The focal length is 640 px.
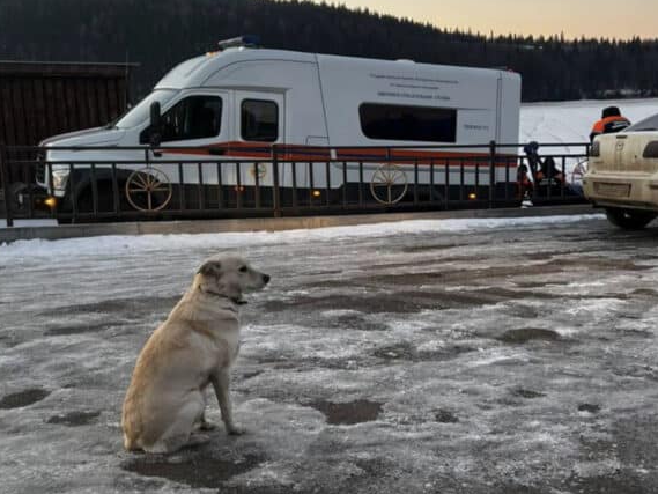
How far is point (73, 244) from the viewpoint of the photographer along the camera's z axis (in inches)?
358

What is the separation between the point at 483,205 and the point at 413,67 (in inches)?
132

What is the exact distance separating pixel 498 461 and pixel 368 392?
988 mm

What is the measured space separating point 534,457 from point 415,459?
1.76ft

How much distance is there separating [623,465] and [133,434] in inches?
85.6

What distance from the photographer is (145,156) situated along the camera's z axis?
11.0 metres

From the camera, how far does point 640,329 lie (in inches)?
185

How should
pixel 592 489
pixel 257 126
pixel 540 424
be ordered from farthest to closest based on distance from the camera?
pixel 257 126
pixel 540 424
pixel 592 489

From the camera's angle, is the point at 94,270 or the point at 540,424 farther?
the point at 94,270

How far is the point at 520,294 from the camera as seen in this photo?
5.86 m

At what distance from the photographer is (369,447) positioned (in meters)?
2.98

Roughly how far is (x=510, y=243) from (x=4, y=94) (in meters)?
13.1

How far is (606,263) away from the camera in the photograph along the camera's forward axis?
723 centimetres

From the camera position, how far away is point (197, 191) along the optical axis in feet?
37.4

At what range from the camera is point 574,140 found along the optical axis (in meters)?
54.7

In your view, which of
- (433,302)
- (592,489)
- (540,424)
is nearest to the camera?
(592,489)

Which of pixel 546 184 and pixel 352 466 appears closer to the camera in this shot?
pixel 352 466

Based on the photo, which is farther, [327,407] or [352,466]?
[327,407]

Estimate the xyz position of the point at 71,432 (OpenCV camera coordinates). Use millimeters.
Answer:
(-1278, 919, 3231)

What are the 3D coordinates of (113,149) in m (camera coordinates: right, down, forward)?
(-3.40, -1.54, 10.29)

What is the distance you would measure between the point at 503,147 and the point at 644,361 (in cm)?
931

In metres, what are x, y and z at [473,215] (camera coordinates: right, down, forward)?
(2.61, -0.56, 11.43)

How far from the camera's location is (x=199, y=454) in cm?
298
